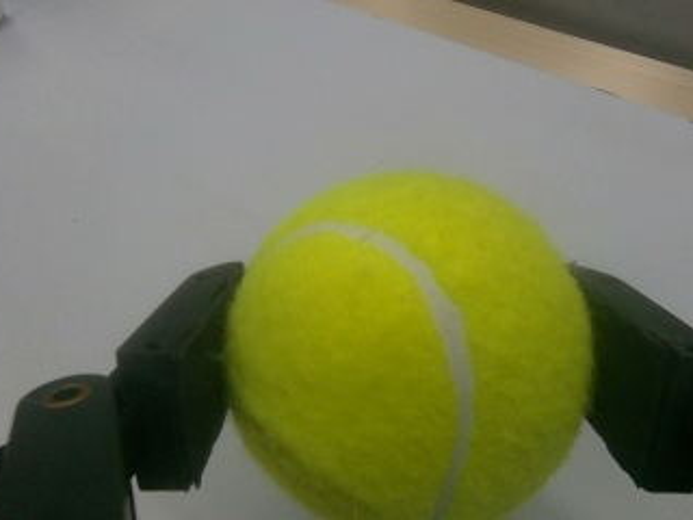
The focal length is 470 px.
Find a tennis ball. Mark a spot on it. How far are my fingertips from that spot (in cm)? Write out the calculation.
Where the fingertips would meet: pixel (393, 287), depth ~ 11.2 cm
Tennis ball: pixel (410, 362), depth ~ 6.6 cm
Ahead = object depth - fingertip depth = 6.6 - 11.2 = -4.6 cm
Right of the fingertips ~ -0.1 cm
Down from the fingertips ~ 0.8 cm
Total distance = sqrt(ahead**2 + right**2 + down**2) = sqrt((-4.6)**2 + (-0.1)**2 + 0.8**2) = 4.7 cm
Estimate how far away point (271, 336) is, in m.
0.073
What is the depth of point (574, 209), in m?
0.215
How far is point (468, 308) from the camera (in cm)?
6.7
